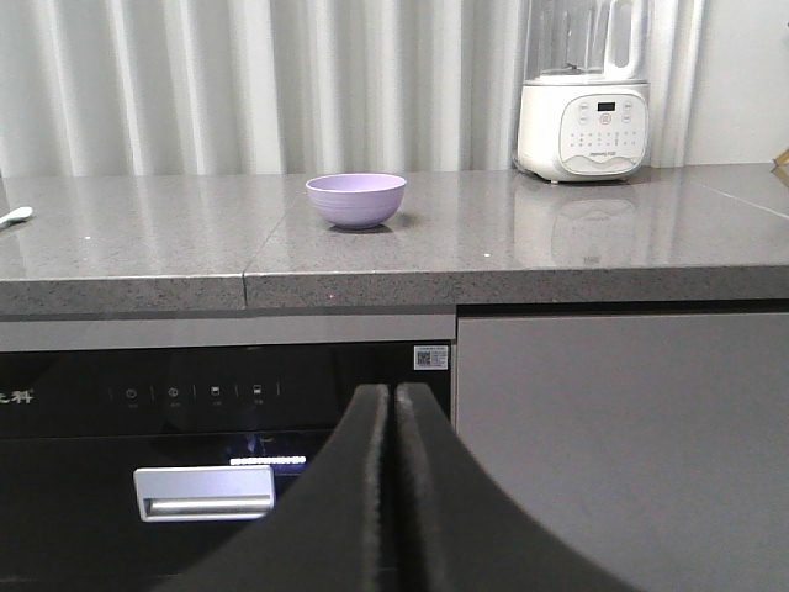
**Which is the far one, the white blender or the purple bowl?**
white blender

